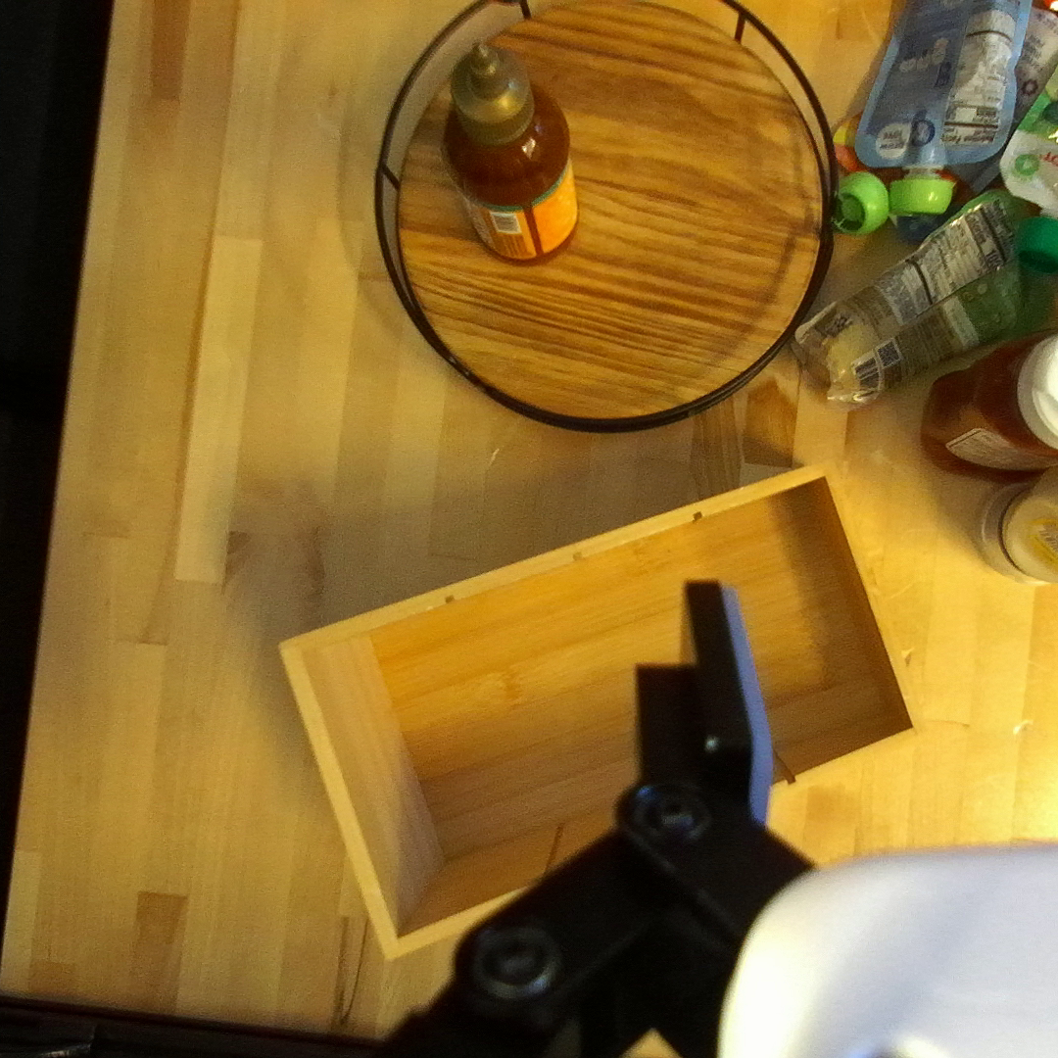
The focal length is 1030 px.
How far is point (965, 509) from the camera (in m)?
0.569
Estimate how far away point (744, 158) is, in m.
0.551
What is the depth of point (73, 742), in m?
0.578
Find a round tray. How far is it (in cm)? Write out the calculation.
Location: (612, 336)
Endpoints: (376, 215), (828, 215)
Size in pixels = 828 − 376 = 452 px
Actual size ≈ 24.4 cm
Distance = focal length × actual size ÷ size in pixels = 1030 × 24.4 ÷ 452 = 55.6 cm
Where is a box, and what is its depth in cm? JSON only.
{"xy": [469, 685], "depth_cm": 56.2}
